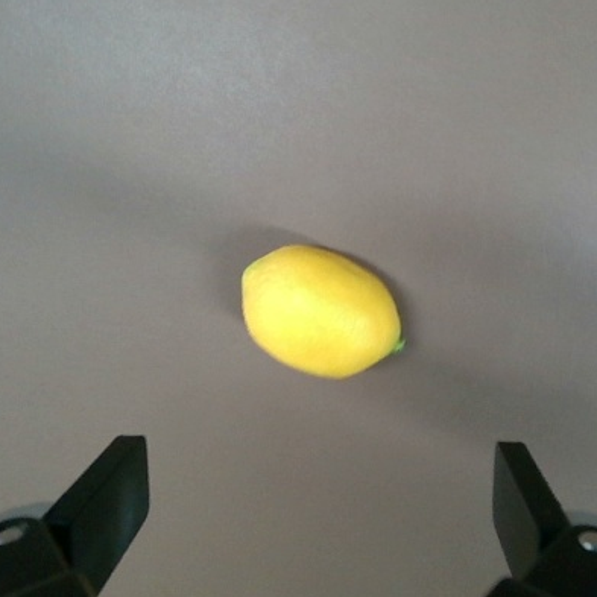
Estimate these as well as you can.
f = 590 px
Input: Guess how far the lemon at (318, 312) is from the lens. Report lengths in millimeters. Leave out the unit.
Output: 290
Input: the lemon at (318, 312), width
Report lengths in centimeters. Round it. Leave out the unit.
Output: 7
